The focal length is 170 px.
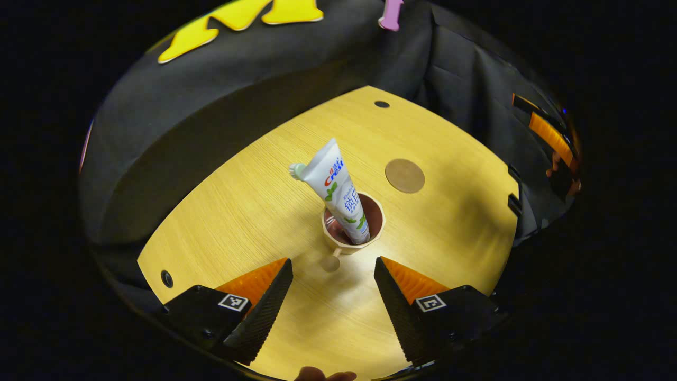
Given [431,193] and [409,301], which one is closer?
[409,301]

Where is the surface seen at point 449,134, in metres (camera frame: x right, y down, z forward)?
(0.395, -0.236, 0.464)

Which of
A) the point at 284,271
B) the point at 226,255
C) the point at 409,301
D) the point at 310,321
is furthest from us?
the point at 226,255

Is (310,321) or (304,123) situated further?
(304,123)

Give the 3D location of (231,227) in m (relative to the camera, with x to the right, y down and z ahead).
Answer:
(-0.196, 0.071, 0.264)

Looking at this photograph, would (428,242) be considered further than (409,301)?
Yes

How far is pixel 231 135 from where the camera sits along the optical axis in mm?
301

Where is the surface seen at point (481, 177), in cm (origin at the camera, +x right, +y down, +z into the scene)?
(43.3, -5.8, 37.1)

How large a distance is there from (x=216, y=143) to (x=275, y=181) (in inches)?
6.81

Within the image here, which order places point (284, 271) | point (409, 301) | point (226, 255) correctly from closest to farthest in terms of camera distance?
point (409, 301) → point (284, 271) → point (226, 255)

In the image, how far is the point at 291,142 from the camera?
1.248 feet

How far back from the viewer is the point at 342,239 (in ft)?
0.786

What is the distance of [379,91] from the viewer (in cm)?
56.1

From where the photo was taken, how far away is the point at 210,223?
0.263 meters

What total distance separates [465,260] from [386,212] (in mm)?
221

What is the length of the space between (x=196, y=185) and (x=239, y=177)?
0.126m

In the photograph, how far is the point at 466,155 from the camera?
413mm

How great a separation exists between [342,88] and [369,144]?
9.90 inches

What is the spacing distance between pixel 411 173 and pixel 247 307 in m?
0.381

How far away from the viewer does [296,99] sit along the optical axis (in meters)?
0.361

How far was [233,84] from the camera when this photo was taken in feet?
0.703

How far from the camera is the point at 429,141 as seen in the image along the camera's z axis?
1.386ft

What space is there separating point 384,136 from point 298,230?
33.8 cm
